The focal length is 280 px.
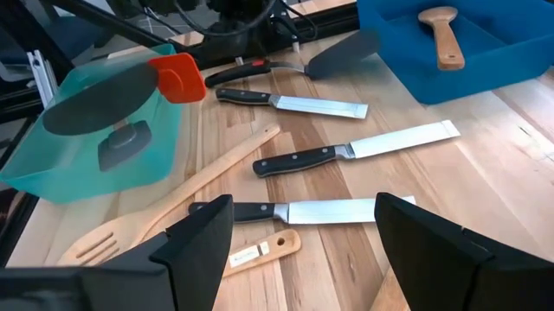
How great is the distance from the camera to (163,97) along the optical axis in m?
0.39

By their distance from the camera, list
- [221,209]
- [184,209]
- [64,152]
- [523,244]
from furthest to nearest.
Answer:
[64,152] > [184,209] > [523,244] > [221,209]

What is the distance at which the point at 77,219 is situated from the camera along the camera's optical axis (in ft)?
1.14

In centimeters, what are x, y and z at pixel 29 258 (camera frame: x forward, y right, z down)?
(32.3, -29.5, 12.1)

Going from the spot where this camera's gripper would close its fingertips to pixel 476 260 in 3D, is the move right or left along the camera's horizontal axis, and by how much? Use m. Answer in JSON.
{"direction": "right", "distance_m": 0.031}

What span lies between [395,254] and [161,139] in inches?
13.01

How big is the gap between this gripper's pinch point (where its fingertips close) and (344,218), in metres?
0.18

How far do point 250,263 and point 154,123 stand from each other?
0.21 m

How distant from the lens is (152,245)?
0.216ft

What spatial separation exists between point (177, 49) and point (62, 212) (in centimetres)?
32.8

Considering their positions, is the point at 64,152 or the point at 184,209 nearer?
the point at 184,209

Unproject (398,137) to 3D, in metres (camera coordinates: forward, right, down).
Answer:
(0.334, 0.139, -0.021)

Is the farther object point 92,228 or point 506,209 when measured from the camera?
point 92,228

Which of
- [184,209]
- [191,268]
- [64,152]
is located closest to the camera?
[191,268]

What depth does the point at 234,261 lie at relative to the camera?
0.27 m

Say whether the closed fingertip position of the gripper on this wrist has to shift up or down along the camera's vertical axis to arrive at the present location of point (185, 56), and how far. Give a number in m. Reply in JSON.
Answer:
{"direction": "up", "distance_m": 0.132}

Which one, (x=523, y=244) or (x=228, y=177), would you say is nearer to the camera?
(x=523, y=244)

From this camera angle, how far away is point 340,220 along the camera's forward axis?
27.6cm

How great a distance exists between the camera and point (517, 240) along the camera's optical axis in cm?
24.3

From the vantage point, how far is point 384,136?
34.0 centimetres

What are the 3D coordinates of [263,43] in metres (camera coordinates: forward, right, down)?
(0.511, -0.035, -0.204)

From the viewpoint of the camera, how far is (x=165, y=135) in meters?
0.38

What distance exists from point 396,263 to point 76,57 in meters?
2.16

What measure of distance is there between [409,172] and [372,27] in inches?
10.68

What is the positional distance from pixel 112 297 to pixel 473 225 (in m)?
0.30

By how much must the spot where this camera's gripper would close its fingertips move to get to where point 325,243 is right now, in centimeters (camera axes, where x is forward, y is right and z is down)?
(16.4, 3.2, 6.8)

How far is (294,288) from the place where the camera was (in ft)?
0.82
